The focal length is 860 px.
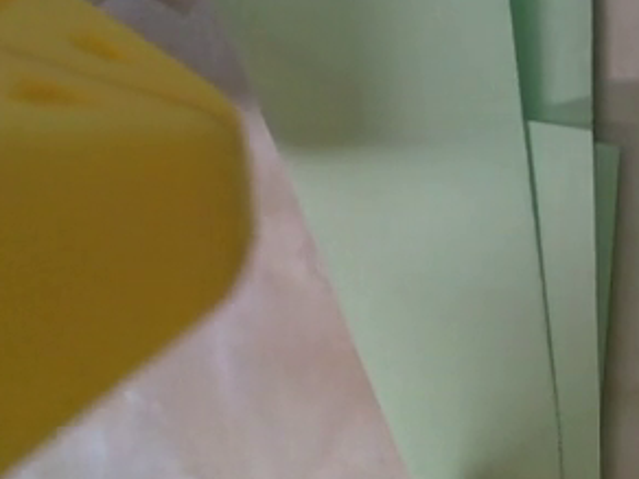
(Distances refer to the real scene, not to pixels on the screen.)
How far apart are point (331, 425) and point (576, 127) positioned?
0.051 m

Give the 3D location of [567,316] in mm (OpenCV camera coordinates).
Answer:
(22, 7, 75)

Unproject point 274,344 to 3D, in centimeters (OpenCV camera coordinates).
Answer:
(-0.5, 1.3, 11.3)

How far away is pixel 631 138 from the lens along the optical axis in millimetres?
68

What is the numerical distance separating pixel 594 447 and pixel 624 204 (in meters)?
0.023

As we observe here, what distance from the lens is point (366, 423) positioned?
3.98 inches

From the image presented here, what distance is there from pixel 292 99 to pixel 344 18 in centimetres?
1.3

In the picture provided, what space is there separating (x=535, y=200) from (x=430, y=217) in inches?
0.52

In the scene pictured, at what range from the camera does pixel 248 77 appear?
104 millimetres

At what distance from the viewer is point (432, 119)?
3.29 inches

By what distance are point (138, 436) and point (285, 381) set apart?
0.150 ft

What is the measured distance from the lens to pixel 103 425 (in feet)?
0.518

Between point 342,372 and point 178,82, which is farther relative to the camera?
point 342,372

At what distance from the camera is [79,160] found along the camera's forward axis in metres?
0.063

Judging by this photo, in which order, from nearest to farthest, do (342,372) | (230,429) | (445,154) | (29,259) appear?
1. (29,259)
2. (445,154)
3. (342,372)
4. (230,429)

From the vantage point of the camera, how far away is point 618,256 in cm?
7.1

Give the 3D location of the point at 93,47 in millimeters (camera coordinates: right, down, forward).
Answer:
(-20, -17, 81)

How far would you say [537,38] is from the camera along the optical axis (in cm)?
7.3

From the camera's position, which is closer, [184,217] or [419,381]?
[184,217]

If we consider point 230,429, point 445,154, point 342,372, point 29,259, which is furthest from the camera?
point 230,429

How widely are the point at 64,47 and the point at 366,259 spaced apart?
0.037 metres

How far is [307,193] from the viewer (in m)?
0.100
